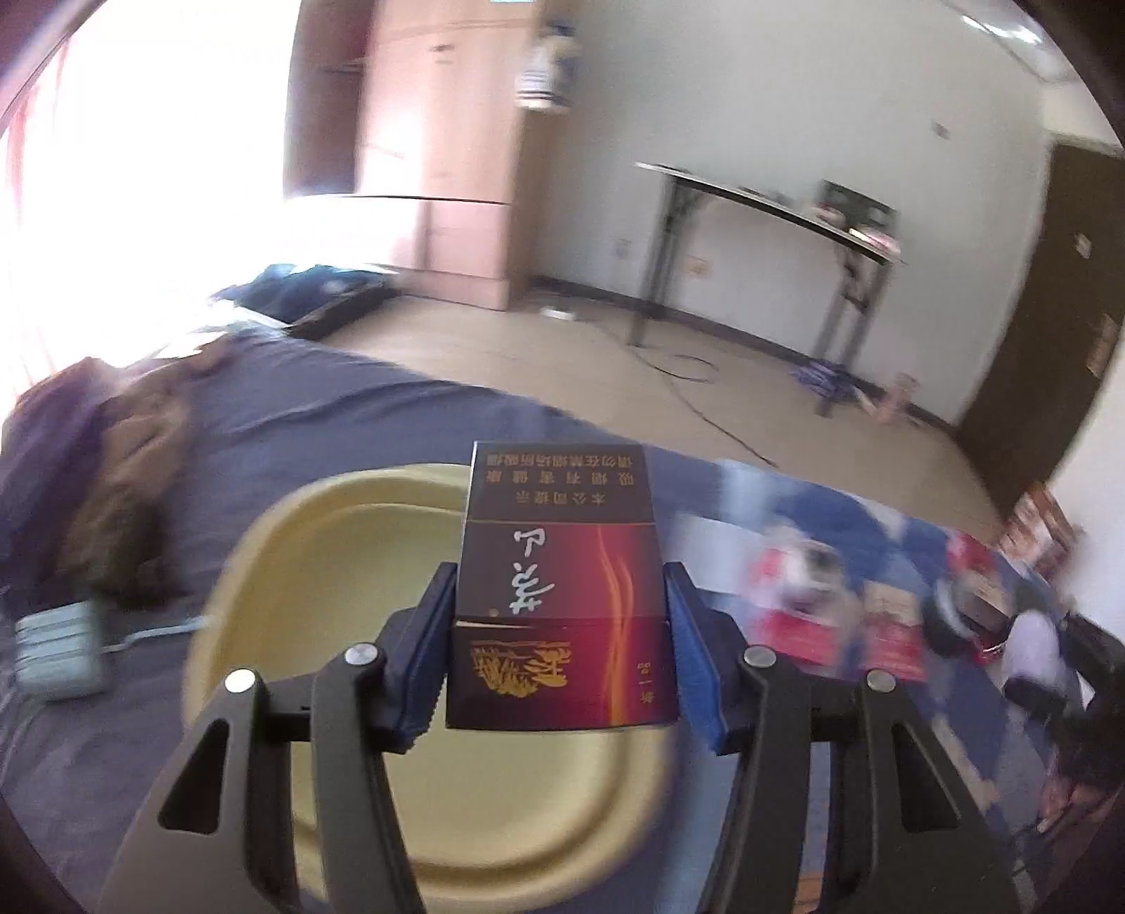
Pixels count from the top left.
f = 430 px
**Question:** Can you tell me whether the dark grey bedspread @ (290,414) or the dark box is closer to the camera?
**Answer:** dark box

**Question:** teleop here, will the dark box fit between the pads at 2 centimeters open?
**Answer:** No.

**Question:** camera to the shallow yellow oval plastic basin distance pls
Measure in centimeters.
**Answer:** 15.3

